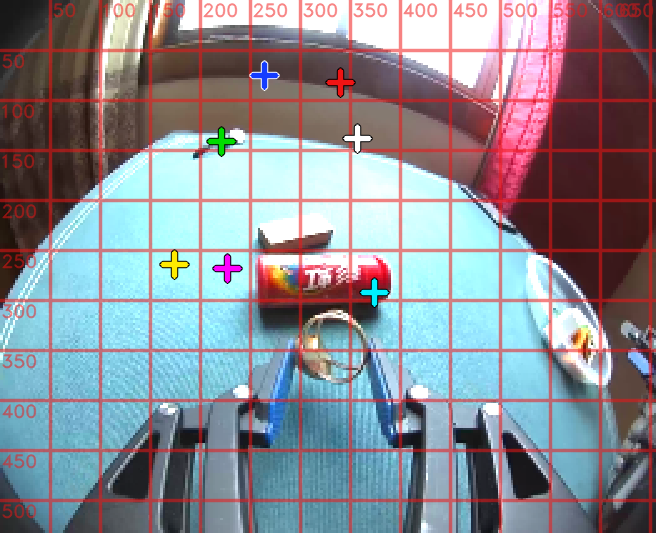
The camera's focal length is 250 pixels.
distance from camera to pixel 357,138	60 cm
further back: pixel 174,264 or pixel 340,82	pixel 340,82
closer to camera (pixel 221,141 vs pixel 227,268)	pixel 227,268
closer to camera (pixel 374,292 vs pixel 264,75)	pixel 374,292
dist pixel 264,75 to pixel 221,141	31 cm
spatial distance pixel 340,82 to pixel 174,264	60 cm
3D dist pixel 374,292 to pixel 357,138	57 cm
